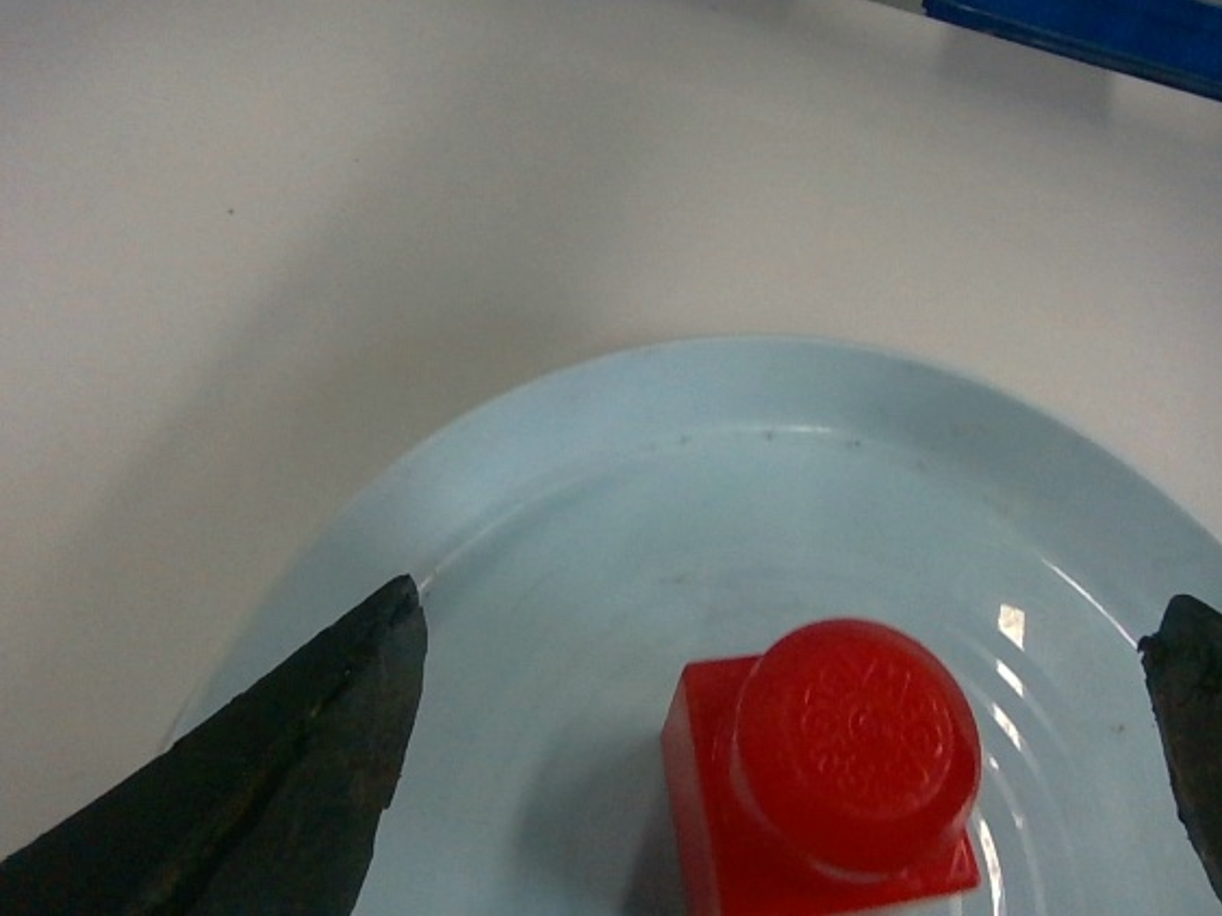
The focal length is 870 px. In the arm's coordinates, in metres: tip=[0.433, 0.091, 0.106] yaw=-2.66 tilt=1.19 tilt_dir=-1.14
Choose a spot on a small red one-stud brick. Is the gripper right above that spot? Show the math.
Small red one-stud brick: pixel (828, 789)
Where the gripper would land: (784, 608)
Offset right in the image ~ 0.003 m
Offset up in the image ~ -0.021 m
Image right, in the arm's axes = (cos(yaw), sin(yaw)) = (cos(-2.66), sin(-2.66)) = (-0.886, -0.463)
Image up, in the arm's axes = (-sin(yaw), cos(yaw)) = (0.463, -0.886)
Move = offset right * image right + offset up * image up = 0.003 * (-0.886, -0.463) + (-0.021) * (0.463, -0.886) = (-0.012, 0.017) m
New position = tip + move = (0.433, 0.091) + (-0.012, 0.017) = (0.421, 0.108) m
Distance to move = sqrt((-0.012)**2 + 0.017**2) = 0.021 m
Lined up (within 0.02 m)? 0.021 >= 0.02, so no
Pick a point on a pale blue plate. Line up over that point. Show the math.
Pale blue plate: pixel (652, 506)
Where the gripper would land: (784, 608)
Offset right in the image ~ -0.014 m
Offset up in the image ~ 0.042 m
Image right, in the arm's axes = (cos(yaw), sin(yaw)) = (cos(-2.66), sin(-2.66)) = (-0.886, -0.463)
Image up, in the arm's axes = (-sin(yaw), cos(yaw)) = (0.463, -0.886)
Move = offset right * image right + offset up * image up = -0.014 * (-0.886, -0.463) + 0.042 * (0.463, -0.886) = (0.032, -0.031) m
New position = tip + move = (0.433, 0.091) + (0.032, -0.031) = (0.465, 0.060) m
Distance to move = sqrt(0.032**2 + (-0.031)**2) = 0.045 m
Lined up before the move (within 0.02 m)? 0.045 >= 0.02, so no
